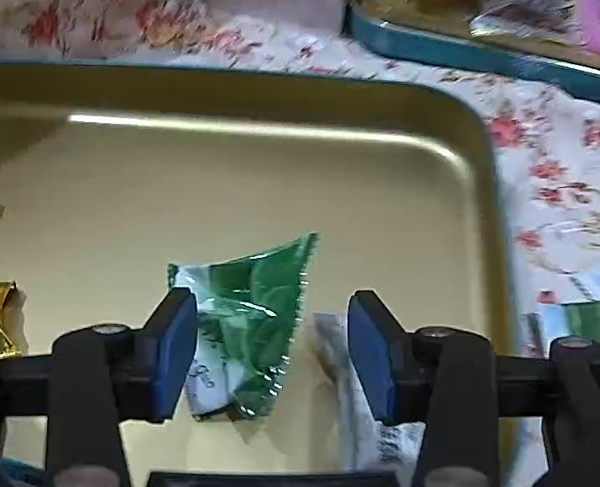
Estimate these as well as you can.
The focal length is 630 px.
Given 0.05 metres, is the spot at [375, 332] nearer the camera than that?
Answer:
No
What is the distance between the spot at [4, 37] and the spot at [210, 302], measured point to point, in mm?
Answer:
219 millimetres
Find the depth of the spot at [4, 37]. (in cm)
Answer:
32 centimetres
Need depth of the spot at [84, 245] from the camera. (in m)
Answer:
0.27 metres
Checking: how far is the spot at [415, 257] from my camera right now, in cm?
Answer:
26 centimetres
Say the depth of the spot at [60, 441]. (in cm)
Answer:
6 centimetres
